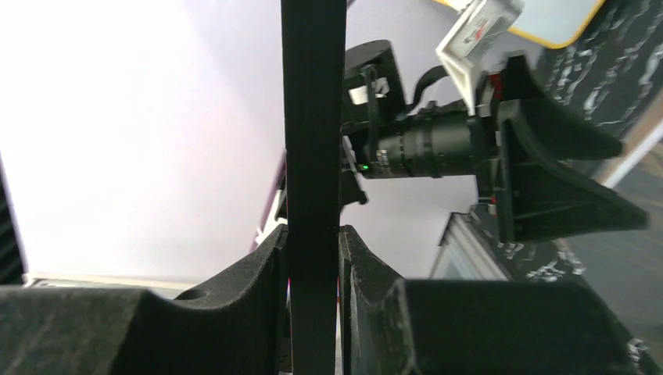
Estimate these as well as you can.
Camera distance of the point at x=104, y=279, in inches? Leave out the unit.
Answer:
32
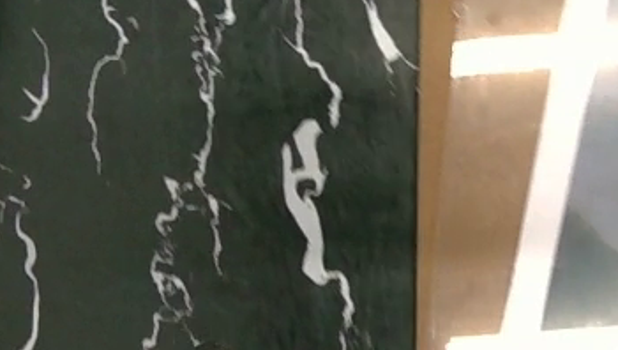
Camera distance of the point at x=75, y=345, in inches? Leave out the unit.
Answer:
10
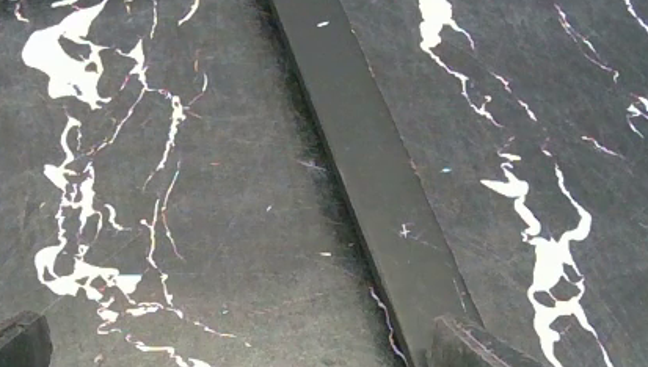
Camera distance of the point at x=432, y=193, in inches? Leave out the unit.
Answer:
8
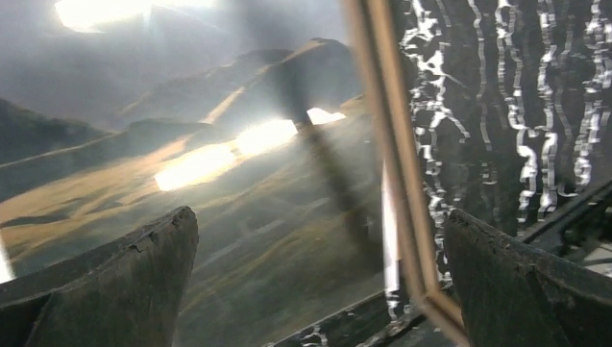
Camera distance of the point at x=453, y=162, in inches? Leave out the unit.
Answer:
16
